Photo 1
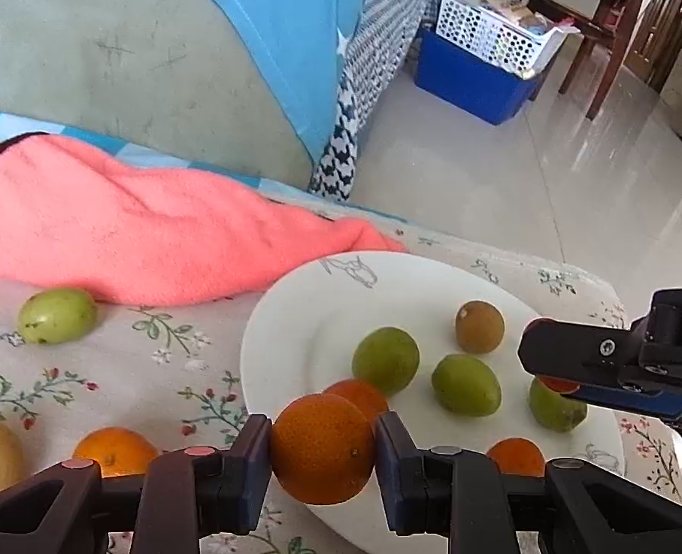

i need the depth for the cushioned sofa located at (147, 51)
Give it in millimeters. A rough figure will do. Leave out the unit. 374
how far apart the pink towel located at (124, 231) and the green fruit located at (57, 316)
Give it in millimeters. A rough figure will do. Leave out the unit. 65
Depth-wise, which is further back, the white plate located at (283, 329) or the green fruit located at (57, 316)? white plate
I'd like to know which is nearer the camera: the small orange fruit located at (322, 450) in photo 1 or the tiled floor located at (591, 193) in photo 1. small orange fruit
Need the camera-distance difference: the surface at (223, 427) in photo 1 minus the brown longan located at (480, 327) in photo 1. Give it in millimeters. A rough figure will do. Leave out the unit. -68
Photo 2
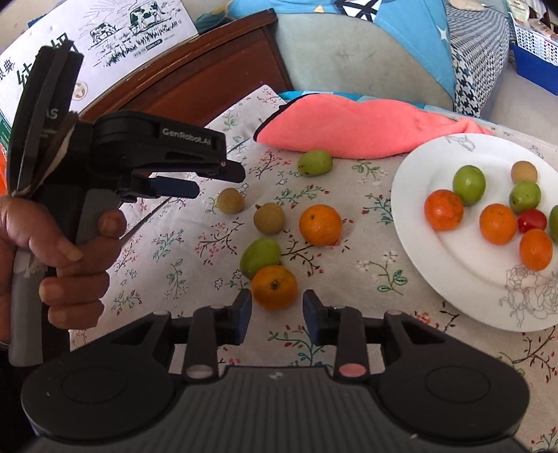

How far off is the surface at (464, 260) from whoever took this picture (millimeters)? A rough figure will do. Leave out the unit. 148
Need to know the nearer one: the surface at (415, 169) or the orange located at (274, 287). orange located at (274, 287)
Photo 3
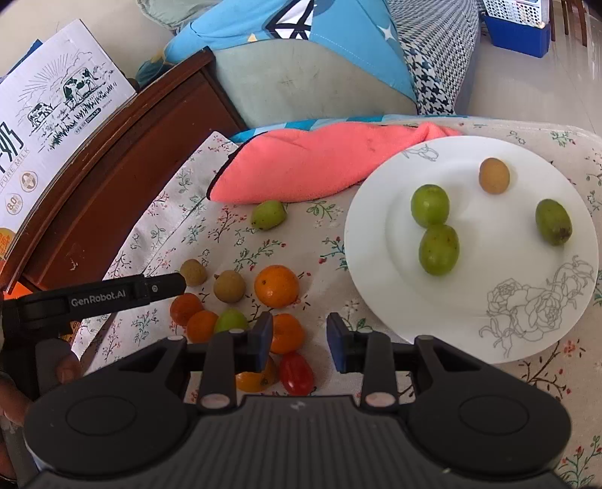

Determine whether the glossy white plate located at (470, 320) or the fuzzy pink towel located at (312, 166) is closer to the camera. glossy white plate
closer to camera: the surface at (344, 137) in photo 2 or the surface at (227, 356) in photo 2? surface at (227, 356) in photo 2
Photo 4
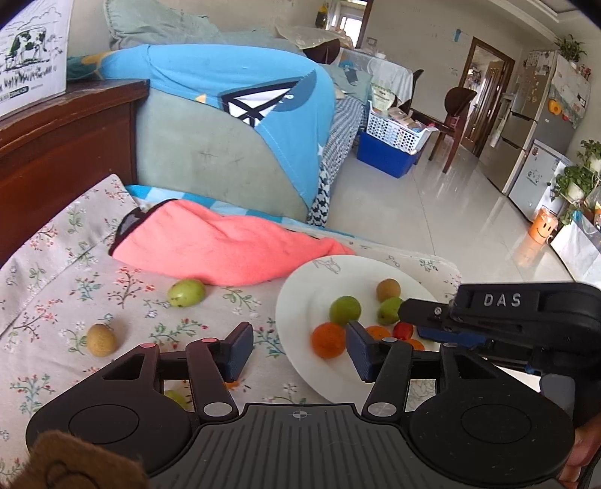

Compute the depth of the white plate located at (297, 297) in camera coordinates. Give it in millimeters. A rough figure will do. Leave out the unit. 281
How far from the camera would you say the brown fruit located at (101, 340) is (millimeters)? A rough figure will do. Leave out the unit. 181
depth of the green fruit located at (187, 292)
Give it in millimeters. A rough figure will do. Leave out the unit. 246
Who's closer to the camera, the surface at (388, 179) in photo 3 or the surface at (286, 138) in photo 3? surface at (388, 179) in photo 3
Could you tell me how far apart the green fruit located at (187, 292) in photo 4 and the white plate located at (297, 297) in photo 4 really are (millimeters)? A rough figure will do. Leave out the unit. 108
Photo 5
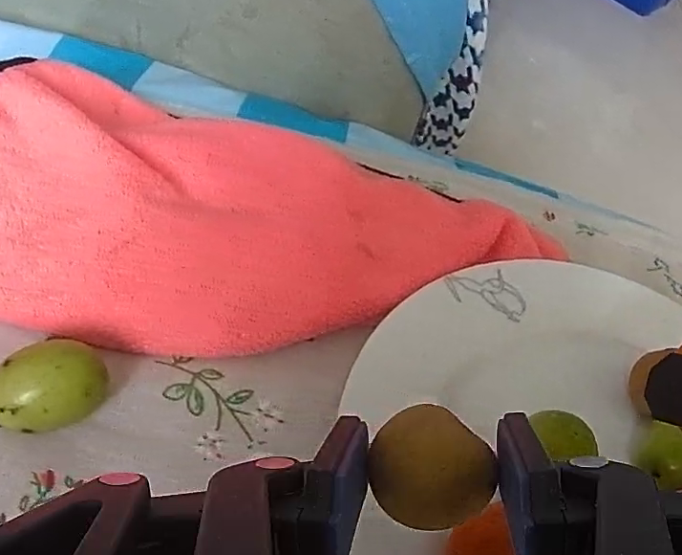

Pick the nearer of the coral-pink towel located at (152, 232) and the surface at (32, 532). surface at (32, 532)
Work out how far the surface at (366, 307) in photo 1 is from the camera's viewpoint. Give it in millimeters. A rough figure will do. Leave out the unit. 307
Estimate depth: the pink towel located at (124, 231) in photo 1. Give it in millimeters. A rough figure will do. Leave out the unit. 275
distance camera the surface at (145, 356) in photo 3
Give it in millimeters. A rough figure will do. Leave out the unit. 73
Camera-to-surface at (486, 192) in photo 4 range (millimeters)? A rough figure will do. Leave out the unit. 2173
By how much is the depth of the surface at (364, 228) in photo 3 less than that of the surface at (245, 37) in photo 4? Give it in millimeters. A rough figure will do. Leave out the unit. 709
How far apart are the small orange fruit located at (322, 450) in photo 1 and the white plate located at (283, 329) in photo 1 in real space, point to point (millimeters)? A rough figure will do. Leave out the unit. 143
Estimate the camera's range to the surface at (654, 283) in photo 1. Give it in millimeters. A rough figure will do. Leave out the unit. 1215
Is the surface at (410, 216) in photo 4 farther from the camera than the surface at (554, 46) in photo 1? no
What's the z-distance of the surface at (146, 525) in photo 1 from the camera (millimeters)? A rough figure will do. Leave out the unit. 73
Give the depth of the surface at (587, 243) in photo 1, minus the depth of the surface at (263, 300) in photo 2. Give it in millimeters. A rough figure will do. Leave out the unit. 1083
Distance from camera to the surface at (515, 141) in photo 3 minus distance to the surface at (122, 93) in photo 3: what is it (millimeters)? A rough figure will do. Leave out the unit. -130
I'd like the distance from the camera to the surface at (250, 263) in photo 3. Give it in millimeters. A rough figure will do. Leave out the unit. 260
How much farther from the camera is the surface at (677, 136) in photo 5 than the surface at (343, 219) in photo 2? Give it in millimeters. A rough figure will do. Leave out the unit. 921
